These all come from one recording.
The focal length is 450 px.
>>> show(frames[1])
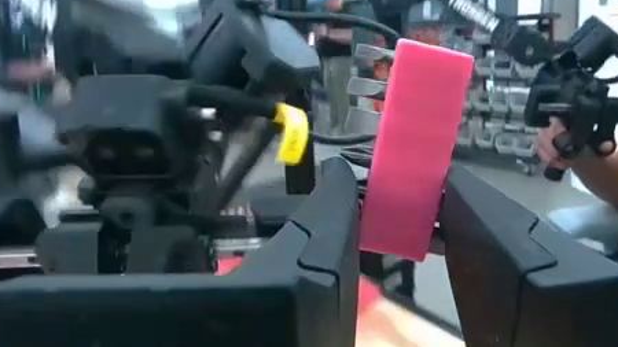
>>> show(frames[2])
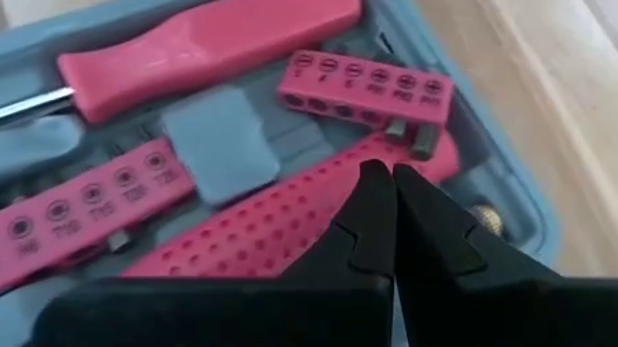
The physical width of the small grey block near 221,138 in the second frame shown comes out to 2.4cm.
